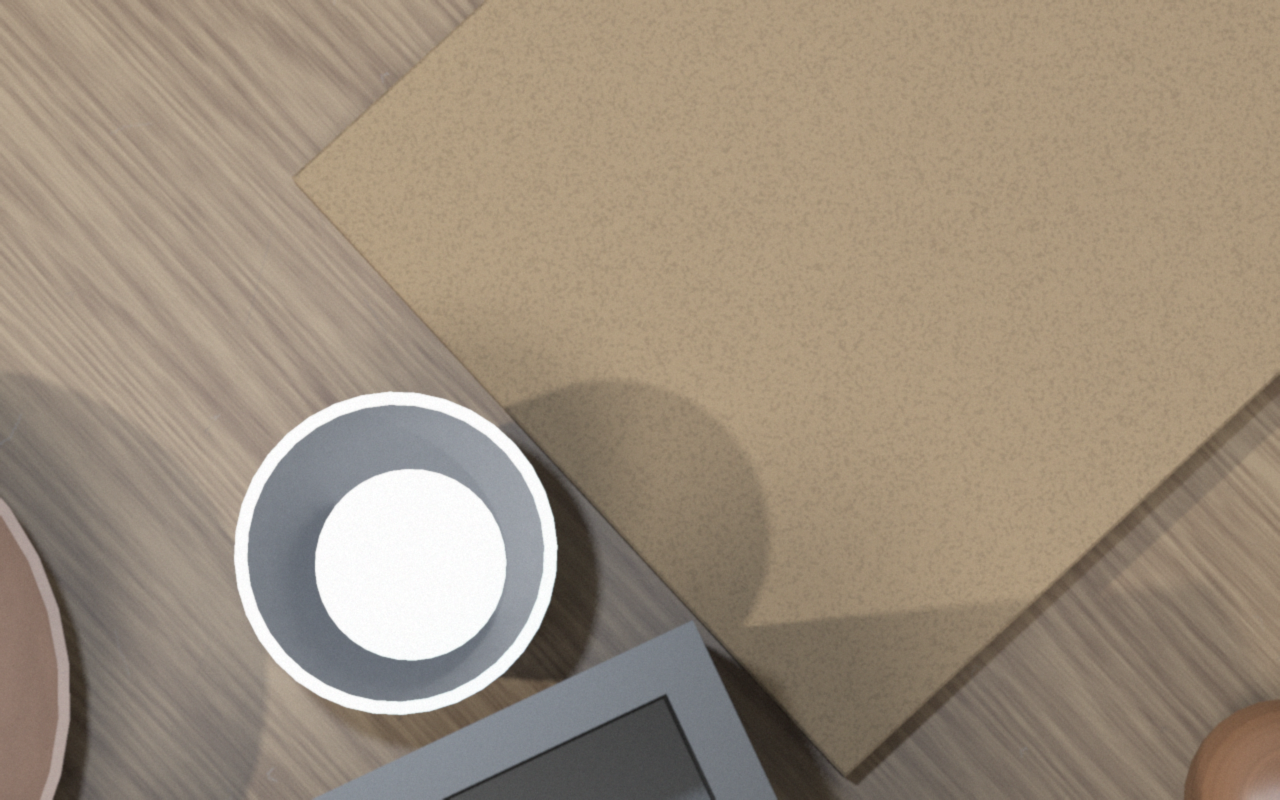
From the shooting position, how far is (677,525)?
1.437m

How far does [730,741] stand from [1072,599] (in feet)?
0.659

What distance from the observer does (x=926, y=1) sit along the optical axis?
1446mm

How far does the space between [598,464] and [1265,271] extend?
0.193m

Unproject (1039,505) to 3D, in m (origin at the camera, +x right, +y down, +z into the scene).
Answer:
(0.110, 0.029, 1.437)

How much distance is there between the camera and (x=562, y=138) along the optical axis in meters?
1.444

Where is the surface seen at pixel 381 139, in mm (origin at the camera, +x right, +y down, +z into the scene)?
(-72, -72, 1444)

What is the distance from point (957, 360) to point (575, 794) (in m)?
0.161

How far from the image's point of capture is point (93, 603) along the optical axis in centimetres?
145.8

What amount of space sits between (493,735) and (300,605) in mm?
149

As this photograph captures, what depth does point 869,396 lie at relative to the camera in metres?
1.439

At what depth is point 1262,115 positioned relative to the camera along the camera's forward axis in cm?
144.4

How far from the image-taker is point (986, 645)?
143.5 cm

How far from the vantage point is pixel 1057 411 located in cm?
143.9

